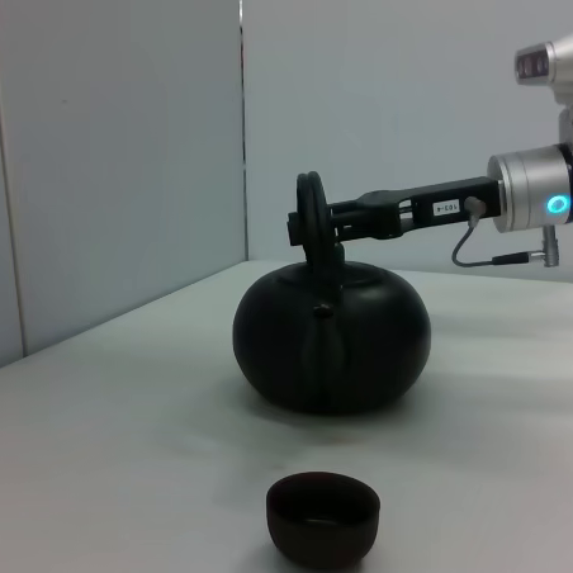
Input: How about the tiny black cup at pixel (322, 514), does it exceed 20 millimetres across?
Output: Yes
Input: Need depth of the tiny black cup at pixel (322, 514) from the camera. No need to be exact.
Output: 38 centimetres
